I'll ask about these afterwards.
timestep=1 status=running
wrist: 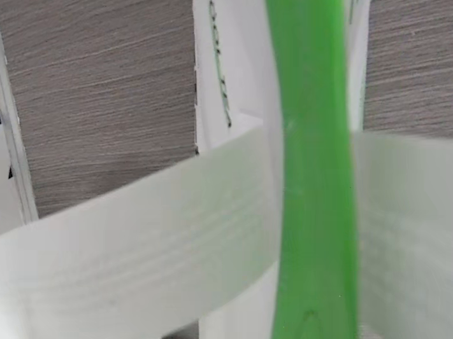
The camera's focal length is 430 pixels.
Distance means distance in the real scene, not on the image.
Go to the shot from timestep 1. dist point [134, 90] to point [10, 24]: 6 inches
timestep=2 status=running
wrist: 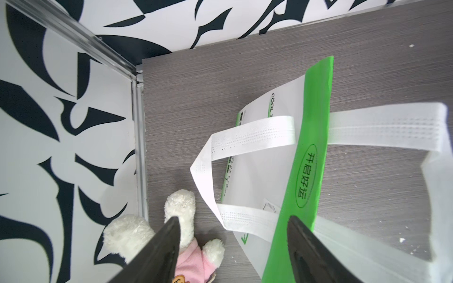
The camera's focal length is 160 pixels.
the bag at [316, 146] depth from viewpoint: 5 inches
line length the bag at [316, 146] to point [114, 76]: 22 inches
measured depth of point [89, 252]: 13 inches
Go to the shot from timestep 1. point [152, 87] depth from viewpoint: 14 inches
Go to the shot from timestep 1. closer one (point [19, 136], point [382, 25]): point [382, 25]
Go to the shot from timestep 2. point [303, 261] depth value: 3 inches
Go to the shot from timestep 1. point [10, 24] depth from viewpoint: 15 inches
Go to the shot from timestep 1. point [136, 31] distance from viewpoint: 14 inches
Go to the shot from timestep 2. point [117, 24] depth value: 14 inches
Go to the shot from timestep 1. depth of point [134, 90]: 14 inches
